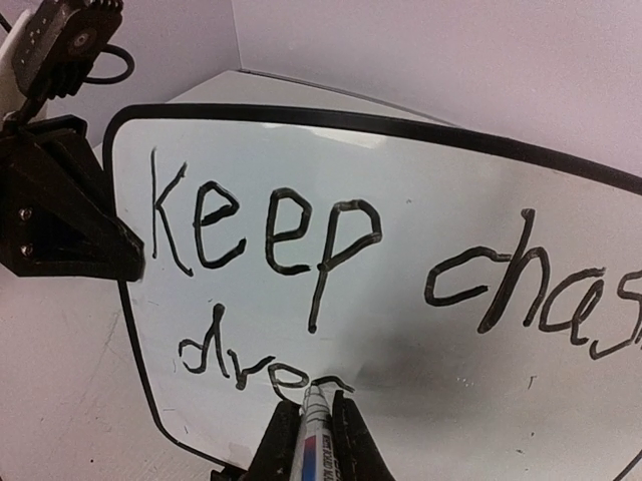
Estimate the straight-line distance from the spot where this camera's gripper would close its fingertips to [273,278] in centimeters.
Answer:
5.3

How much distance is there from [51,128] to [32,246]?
0.07m

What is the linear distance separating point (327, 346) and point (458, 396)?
0.192 ft

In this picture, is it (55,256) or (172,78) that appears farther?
(172,78)

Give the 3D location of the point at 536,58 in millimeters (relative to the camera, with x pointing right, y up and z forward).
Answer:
(311, 259, 367)

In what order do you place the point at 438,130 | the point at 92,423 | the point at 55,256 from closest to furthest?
1. the point at 438,130
2. the point at 55,256
3. the point at 92,423

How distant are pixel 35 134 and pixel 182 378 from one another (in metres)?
0.15

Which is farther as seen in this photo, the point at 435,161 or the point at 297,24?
the point at 297,24

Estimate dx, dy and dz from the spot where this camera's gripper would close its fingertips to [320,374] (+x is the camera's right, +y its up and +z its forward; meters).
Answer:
(0.001, -0.003, 0.043)

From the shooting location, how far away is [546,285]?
9.9cm

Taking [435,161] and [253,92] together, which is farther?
[253,92]

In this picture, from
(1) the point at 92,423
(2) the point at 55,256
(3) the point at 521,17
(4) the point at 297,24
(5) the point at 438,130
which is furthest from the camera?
(4) the point at 297,24

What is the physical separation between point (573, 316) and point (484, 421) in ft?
0.20

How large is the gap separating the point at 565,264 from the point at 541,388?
2.19 inches

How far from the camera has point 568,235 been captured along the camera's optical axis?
91mm

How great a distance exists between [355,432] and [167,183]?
0.356ft

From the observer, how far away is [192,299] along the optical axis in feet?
0.47

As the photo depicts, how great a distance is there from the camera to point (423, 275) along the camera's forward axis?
110mm

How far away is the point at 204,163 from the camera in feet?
0.39

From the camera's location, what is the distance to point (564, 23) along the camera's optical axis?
1.010 ft

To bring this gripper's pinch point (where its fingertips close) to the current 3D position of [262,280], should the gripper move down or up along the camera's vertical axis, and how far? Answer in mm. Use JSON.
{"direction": "up", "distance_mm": 37}

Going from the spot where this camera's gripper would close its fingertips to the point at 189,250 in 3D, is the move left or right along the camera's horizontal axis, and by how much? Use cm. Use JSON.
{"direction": "left", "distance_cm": 5.2}

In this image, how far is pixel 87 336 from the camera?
280mm

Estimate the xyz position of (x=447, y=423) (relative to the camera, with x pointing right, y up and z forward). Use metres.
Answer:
(0.059, -0.079, 0.129)

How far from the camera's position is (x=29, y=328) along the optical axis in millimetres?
284

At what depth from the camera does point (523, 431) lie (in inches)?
4.76

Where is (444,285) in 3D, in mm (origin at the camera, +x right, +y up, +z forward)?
(44, -14, 109)
